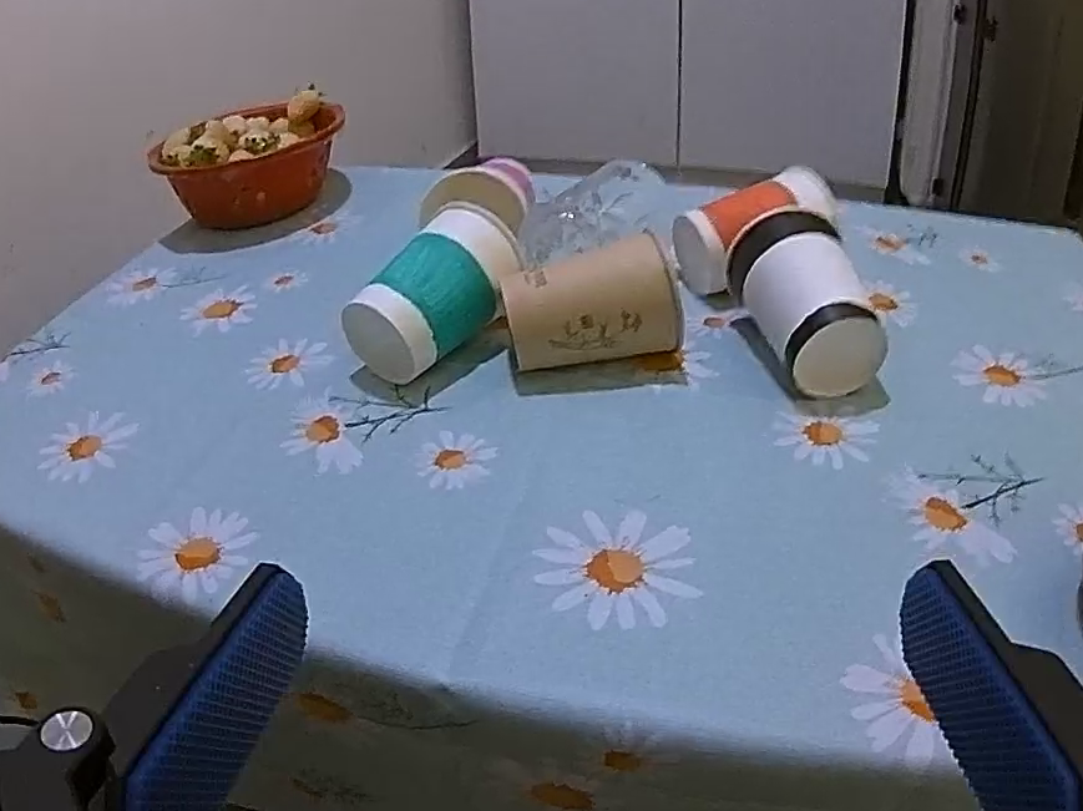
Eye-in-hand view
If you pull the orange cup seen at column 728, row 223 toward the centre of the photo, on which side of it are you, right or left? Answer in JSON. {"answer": "left"}
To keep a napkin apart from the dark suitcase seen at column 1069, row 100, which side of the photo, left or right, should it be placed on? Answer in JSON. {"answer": "left"}
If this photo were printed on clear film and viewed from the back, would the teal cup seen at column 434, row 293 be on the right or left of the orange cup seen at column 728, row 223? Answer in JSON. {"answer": "right"}
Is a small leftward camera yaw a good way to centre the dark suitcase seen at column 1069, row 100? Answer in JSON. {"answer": "no"}
